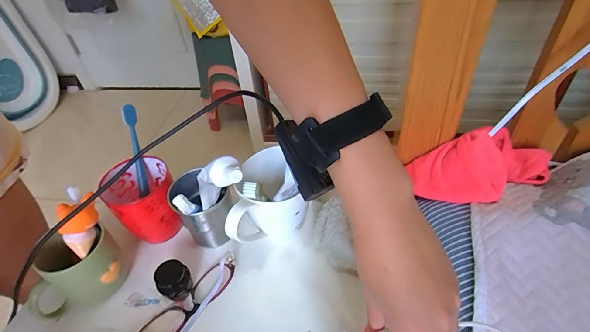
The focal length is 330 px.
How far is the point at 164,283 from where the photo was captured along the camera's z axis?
37.5 centimetres

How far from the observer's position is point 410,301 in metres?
0.22

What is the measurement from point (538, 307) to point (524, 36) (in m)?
0.71

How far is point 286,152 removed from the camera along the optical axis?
0.29 metres

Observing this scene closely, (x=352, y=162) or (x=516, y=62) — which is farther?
(x=516, y=62)

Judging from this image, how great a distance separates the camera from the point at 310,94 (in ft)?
0.73

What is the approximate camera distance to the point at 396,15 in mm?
823

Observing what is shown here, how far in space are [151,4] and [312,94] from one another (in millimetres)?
1544

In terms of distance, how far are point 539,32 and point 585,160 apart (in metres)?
0.45

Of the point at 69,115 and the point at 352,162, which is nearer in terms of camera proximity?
the point at 352,162

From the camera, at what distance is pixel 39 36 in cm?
157.4

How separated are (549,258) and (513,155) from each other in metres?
0.18

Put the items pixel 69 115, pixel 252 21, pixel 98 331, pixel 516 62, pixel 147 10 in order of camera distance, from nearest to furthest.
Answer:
pixel 252 21 → pixel 98 331 → pixel 516 62 → pixel 147 10 → pixel 69 115

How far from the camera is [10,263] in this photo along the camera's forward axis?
1.591ft

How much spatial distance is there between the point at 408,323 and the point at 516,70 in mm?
900

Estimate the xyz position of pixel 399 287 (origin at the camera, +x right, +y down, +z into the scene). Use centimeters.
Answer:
(7.0, 8.2, 22.5)

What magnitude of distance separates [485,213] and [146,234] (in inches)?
17.65

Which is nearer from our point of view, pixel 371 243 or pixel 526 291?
pixel 371 243

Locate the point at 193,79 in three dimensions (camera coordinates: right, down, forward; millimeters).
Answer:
(-496, -424, 1624)

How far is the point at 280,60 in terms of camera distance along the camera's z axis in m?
0.22

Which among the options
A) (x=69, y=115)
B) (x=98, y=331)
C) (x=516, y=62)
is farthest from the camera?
(x=69, y=115)

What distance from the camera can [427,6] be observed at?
1.344 ft

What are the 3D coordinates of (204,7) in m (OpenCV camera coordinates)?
(-0.300, -0.523, 1.095)
